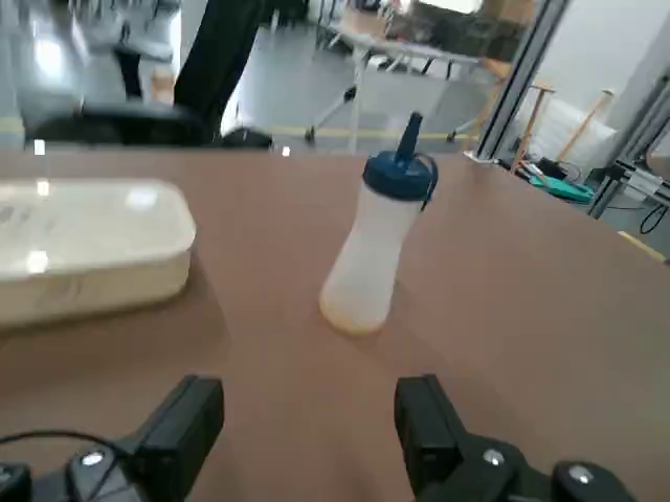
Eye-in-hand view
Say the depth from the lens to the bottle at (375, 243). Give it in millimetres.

329

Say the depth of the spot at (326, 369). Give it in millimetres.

338

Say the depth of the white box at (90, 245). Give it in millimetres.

306

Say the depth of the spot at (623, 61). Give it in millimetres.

3002

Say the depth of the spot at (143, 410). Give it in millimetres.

276

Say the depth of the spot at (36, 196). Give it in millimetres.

335

